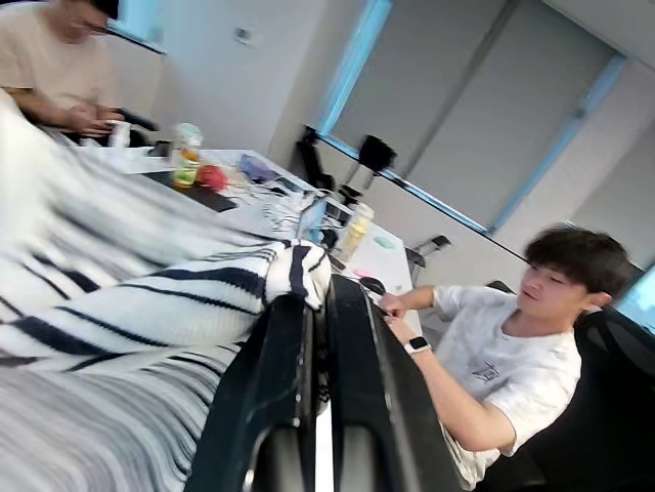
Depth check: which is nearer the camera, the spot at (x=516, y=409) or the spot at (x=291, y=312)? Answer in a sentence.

I'd say the spot at (x=291, y=312).

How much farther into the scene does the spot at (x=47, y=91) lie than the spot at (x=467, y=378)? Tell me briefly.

24.9 centimetres farther.

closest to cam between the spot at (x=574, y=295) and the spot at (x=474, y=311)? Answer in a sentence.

The spot at (x=574, y=295) is closest.

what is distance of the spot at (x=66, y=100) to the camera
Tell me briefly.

Looks like 114.7 centimetres.

